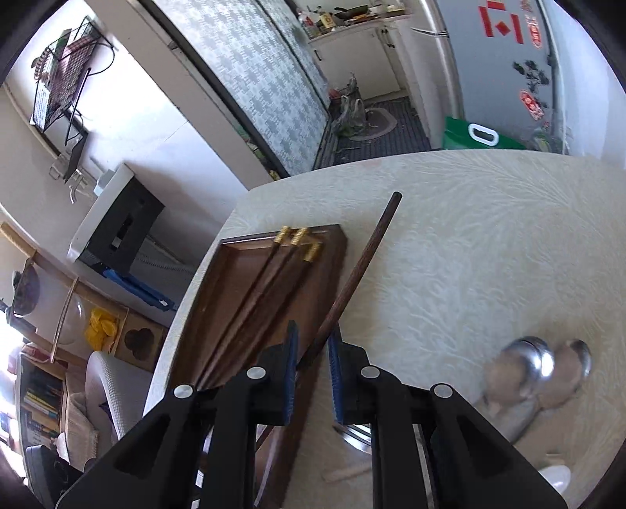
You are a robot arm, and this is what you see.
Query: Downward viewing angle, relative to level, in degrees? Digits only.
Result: 46
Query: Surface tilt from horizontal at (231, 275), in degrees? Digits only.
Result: 3
